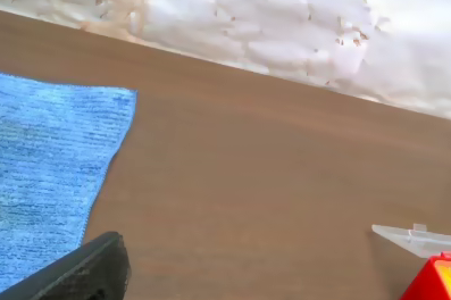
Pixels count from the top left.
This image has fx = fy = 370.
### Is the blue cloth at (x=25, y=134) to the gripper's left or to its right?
left

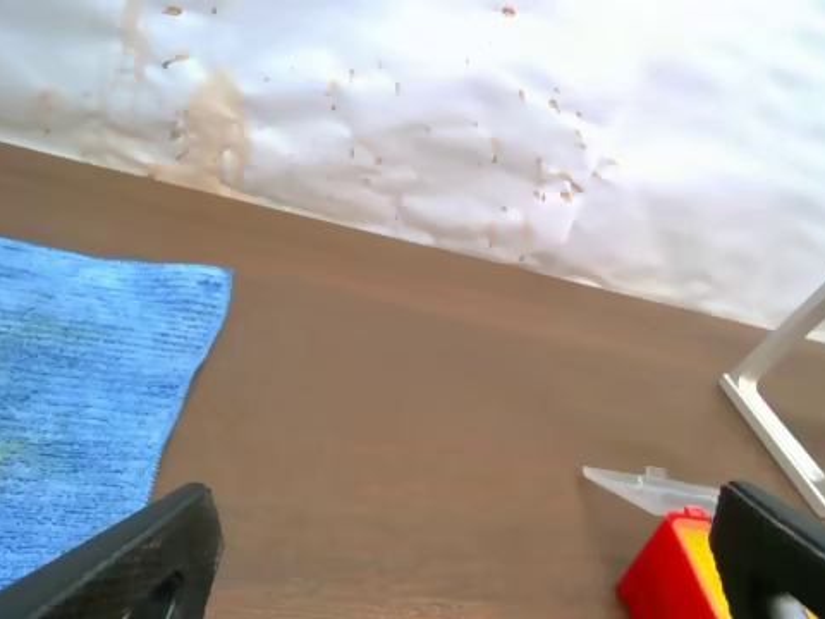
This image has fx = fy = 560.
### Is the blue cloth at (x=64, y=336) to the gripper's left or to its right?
left

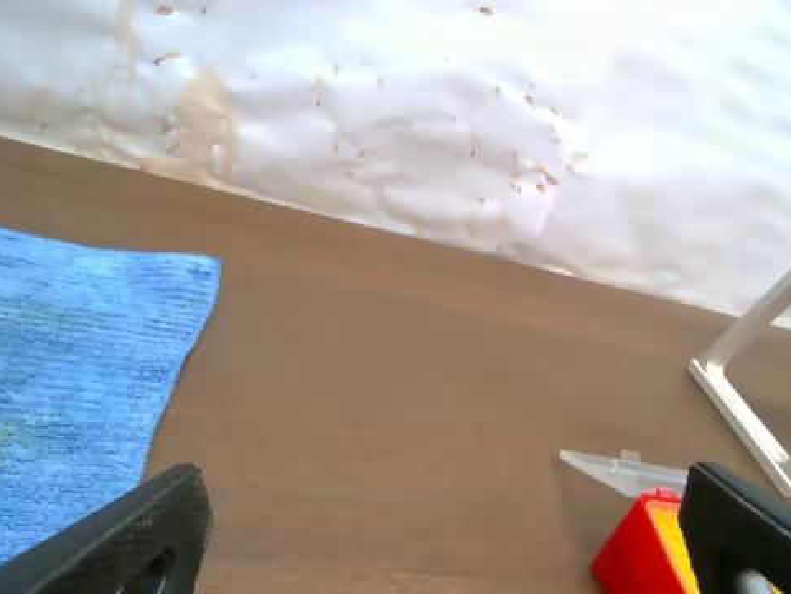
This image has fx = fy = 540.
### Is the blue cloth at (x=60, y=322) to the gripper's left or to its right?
left

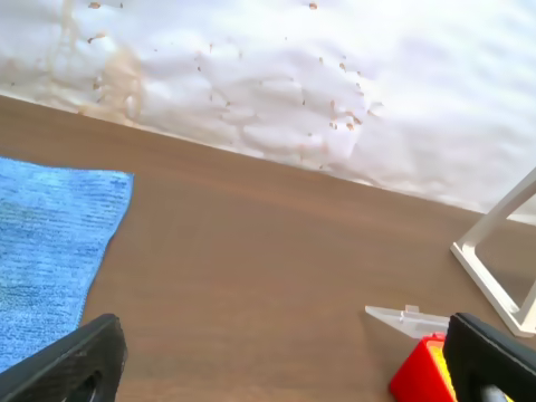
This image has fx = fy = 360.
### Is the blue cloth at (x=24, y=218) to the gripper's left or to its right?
left

